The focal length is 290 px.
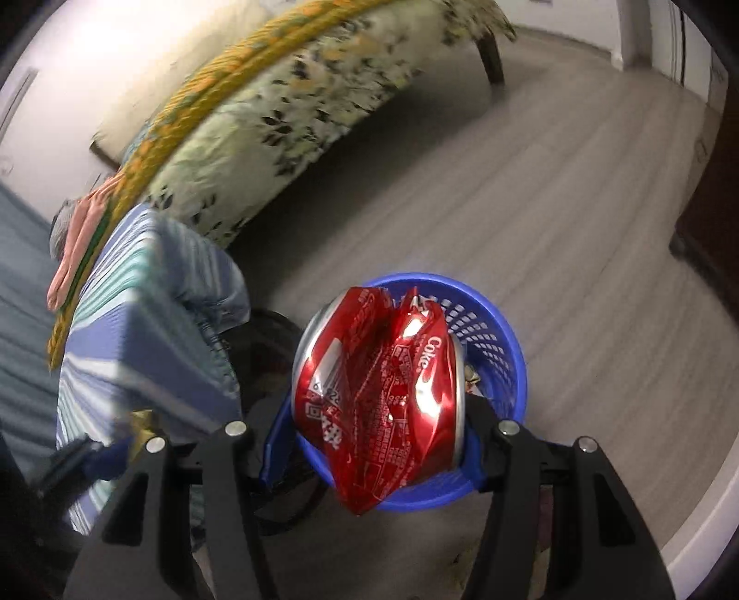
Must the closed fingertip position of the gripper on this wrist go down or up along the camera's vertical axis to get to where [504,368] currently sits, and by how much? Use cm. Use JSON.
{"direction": "down", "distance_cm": 3.6}

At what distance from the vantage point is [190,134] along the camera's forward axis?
0.438m

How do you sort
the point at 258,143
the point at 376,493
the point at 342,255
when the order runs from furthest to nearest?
1. the point at 342,255
2. the point at 258,143
3. the point at 376,493

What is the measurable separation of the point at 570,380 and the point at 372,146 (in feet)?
2.816

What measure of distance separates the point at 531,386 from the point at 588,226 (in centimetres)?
37.2

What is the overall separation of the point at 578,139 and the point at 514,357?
29.95 inches

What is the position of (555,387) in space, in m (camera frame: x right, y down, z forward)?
(0.331, 0.146, 0.411)

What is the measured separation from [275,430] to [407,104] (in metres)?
1.129

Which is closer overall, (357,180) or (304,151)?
(304,151)

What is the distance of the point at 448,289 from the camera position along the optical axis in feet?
0.966

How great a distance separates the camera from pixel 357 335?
9.8cm

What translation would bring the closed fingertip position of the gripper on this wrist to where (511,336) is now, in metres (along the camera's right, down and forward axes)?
(0.132, -0.007, 0.114)

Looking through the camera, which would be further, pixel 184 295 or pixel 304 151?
pixel 304 151

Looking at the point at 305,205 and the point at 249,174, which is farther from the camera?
the point at 305,205

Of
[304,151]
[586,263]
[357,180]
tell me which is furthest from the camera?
[357,180]

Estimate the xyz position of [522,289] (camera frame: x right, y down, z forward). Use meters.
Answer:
(0.298, -0.030, 0.499)

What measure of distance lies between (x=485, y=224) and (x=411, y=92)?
74.3 cm

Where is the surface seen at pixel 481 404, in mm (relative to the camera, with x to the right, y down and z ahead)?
(39, 35, 90)

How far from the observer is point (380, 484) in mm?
80

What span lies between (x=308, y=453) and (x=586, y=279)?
56.9cm

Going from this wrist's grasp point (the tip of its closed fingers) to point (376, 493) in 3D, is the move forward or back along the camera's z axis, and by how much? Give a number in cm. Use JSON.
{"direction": "back", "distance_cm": 4.9}

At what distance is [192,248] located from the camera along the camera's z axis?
0.377 m

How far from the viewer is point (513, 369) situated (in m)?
0.243

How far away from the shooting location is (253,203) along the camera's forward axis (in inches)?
23.53

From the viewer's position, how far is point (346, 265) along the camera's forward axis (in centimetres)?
68.9

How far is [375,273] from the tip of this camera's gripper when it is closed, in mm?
531

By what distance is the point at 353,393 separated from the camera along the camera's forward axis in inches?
3.62
